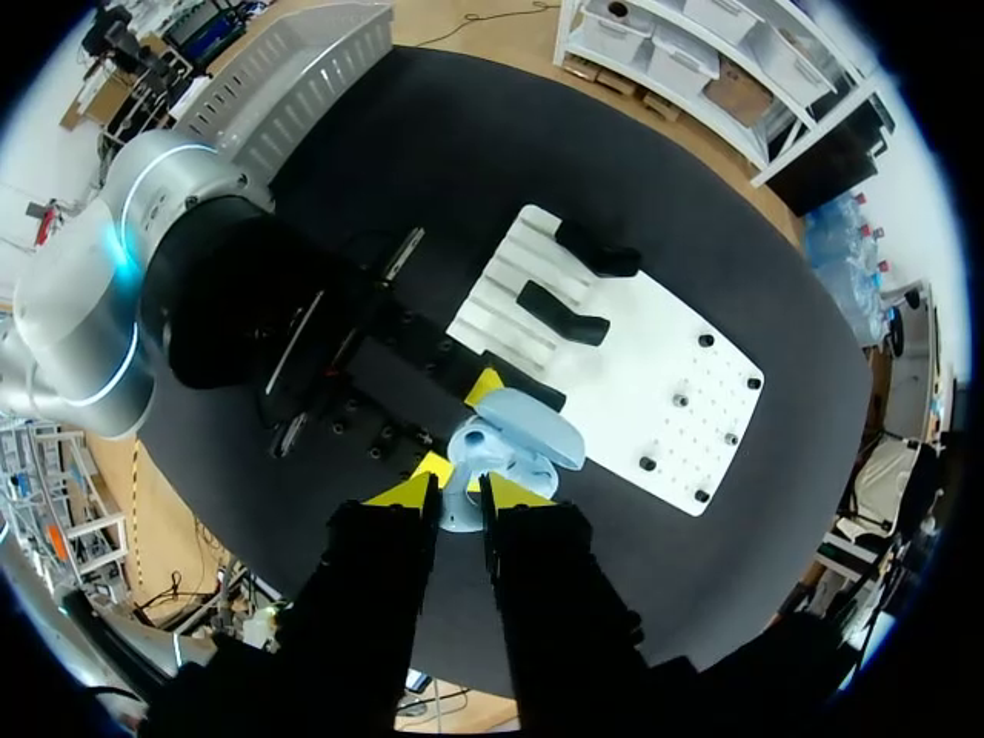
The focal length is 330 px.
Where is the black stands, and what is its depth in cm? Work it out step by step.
Pixel: (561, 315)
Edge pixels: (518, 293), (603, 338)
Size in the image = sqrt((603 - 518)^2 + (338 - 293)^2) = 96 px
Actual size ≈ 6.6 cm
Distance from the camera = focal length * actual size / size in the image = 330 * 6.6 / 96 = 22.7 cm
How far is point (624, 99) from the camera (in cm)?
102.5
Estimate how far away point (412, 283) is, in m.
0.26
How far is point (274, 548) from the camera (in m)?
0.25
